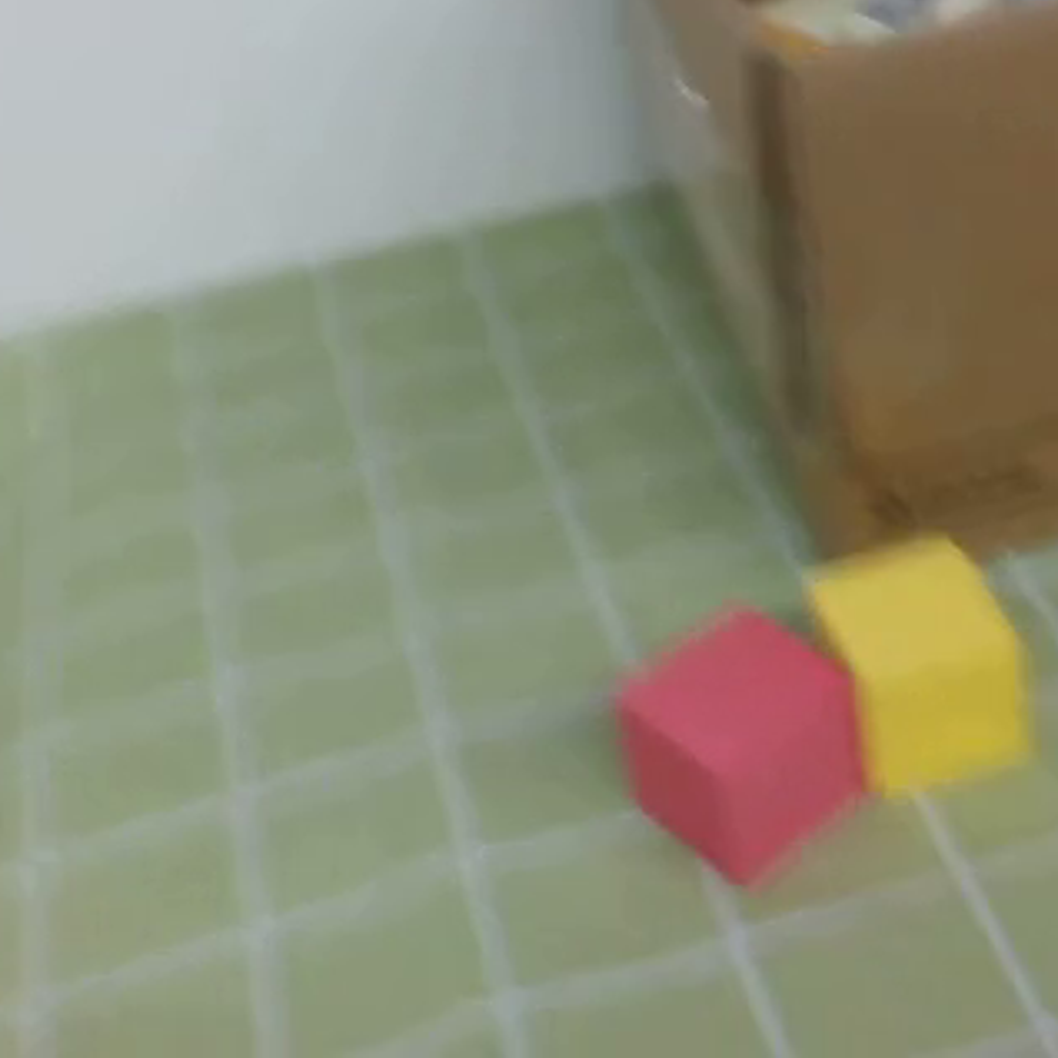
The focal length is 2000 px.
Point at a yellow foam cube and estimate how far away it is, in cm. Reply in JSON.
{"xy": [909, 617], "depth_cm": 43.8}
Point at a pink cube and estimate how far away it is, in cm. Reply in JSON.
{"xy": [740, 726], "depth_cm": 41.9}
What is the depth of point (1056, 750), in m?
0.445
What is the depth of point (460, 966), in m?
0.423
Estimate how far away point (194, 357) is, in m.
0.658
